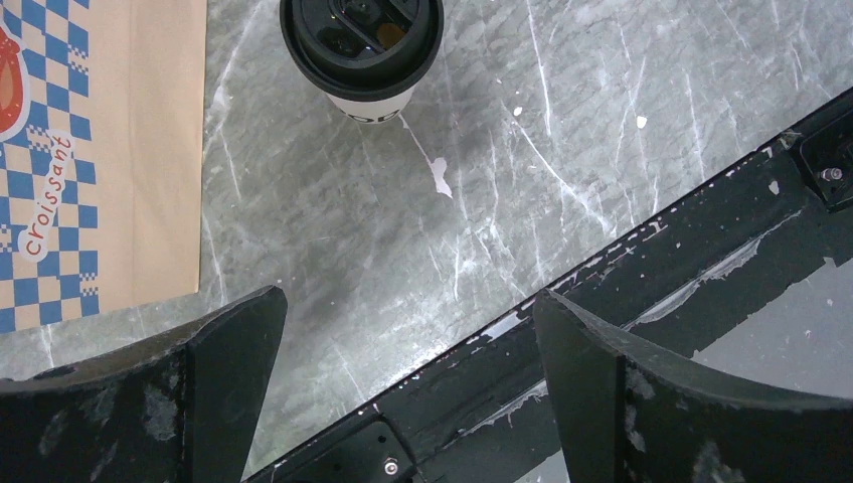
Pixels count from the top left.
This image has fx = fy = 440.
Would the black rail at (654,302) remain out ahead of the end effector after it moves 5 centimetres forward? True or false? True
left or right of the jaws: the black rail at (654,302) Right, no doubt.
